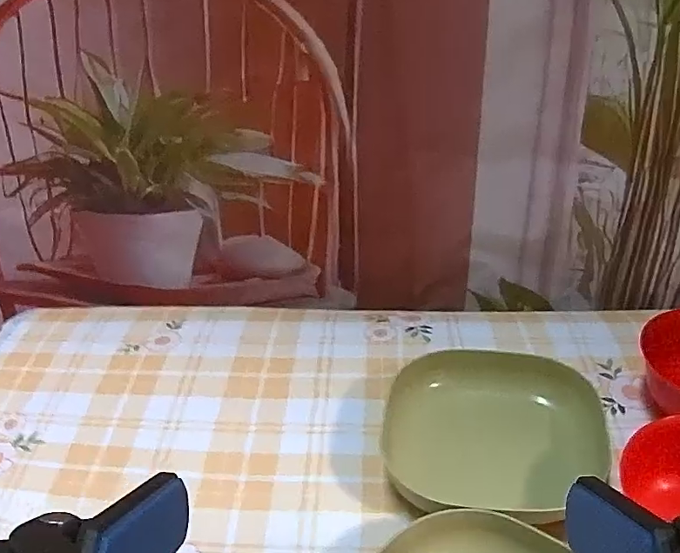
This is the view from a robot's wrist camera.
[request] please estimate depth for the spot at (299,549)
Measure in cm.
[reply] 34.2 cm
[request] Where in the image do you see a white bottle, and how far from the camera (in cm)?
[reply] white bottle not visible
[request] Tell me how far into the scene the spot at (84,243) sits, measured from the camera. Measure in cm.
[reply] 62.5 cm
